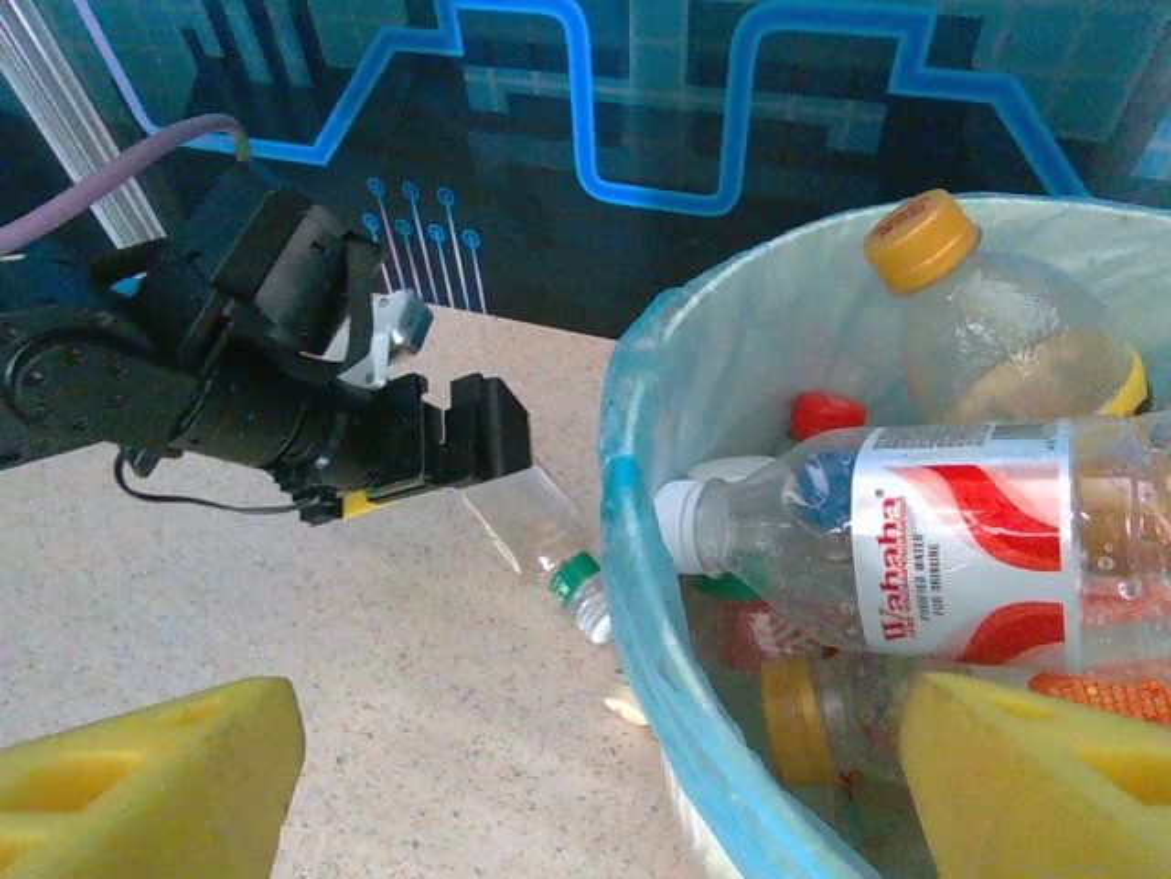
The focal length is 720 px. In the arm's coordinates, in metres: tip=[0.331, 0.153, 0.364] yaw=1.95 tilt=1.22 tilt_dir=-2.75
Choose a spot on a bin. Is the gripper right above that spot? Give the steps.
Bin: at (794, 315)
Where the gripper would land: below the picture
Gap right in the picture: about 0.074 m
Gap up in the picture: about 0.192 m
Picture right, in the arm's axes = (cos(yaw), sin(yaw)) = (cos(1.95), sin(1.95)) = (-0.370, 0.929)
Picture up, in the arm's axes = (-sin(yaw), cos(yaw)) = (-0.929, -0.370)
Move = gap right * picture right + gap up * picture up = 0.074 * (-0.370, 0.929) + 0.192 * (-0.929, -0.370) = (-0.206, -0.002) m
New position = tip + move = (0.331, 0.153) + (-0.206, -0.002) = (0.125, 0.151) m
Distance to move = sqrt((-0.206)^2 + (-0.002)^2) = 0.206 m
Lined up (within 0.02 m)? 0.206 >= 0.02, so no
